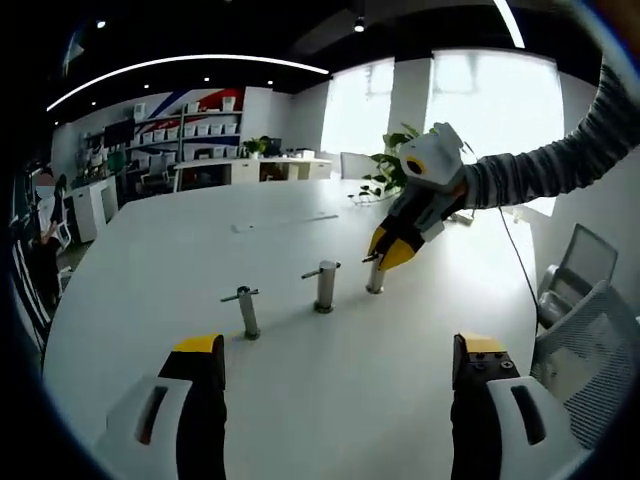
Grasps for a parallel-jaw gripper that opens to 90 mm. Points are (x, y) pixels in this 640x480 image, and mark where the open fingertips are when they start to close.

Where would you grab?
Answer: [[228, 328], [260, 302]]

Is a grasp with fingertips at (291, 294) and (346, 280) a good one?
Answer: Yes

